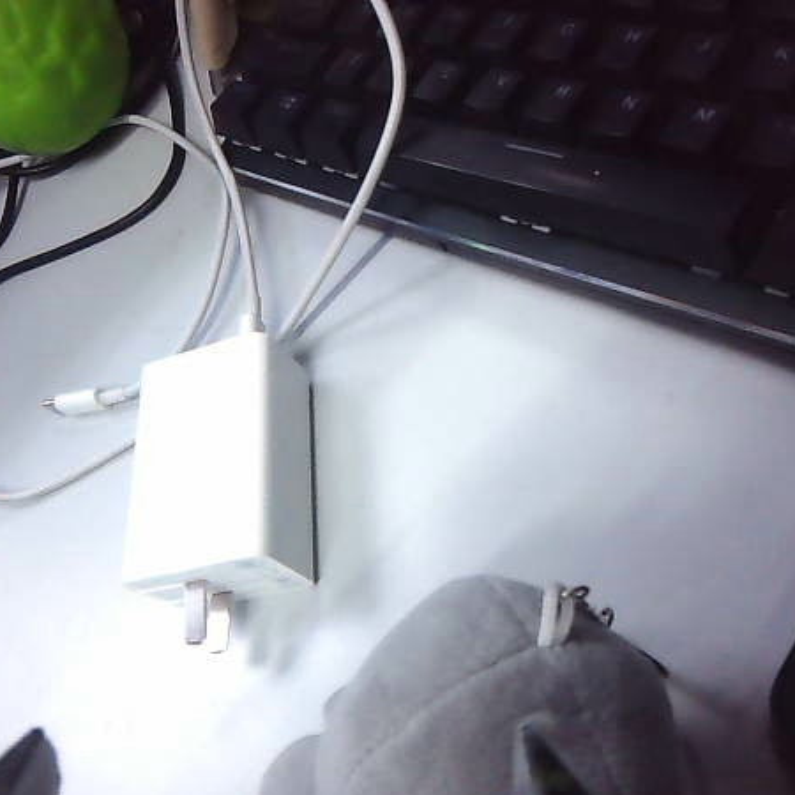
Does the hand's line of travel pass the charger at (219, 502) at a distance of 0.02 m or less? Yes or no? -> no
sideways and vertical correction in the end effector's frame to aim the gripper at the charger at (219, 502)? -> 0.029 m to the left; 0.044 m down
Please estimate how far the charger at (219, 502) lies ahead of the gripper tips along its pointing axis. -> about 0.102 m
